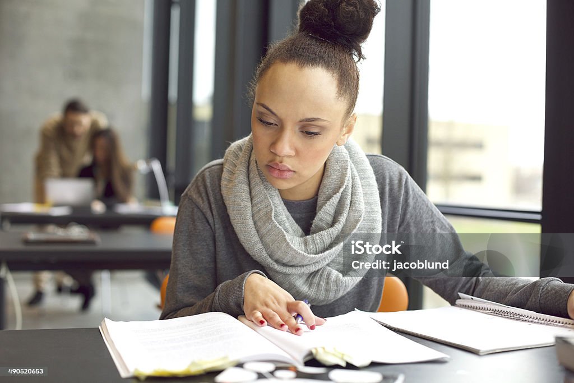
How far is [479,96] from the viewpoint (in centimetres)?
225

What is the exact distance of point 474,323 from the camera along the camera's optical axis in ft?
3.69

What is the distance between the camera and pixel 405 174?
152cm

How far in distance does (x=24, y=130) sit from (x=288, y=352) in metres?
5.99

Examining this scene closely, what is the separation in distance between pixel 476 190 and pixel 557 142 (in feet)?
2.76

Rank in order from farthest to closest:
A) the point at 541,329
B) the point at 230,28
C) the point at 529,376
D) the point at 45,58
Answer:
the point at 45,58, the point at 230,28, the point at 541,329, the point at 529,376

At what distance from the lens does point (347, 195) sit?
1.37 m

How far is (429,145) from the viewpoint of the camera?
8.17 feet

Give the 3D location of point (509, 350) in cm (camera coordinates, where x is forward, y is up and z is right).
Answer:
(95, -25, 36)

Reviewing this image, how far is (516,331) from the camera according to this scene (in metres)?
1.06

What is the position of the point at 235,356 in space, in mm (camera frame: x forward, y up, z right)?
(829, -229, -71)

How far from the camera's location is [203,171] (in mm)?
1448

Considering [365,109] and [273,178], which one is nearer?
[273,178]

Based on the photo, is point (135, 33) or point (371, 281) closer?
point (371, 281)

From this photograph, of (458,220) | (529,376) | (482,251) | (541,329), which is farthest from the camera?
(458,220)

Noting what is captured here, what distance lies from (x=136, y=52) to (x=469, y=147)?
4.97 m

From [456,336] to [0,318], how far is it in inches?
80.2

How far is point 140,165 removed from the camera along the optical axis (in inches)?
172

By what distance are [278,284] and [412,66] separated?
1448mm

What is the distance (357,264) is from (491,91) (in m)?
1.15

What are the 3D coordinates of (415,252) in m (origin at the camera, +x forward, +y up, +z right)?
(1.43, -0.15, 0.31)

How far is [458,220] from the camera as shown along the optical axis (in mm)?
2414

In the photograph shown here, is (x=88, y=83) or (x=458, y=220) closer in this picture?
(x=458, y=220)
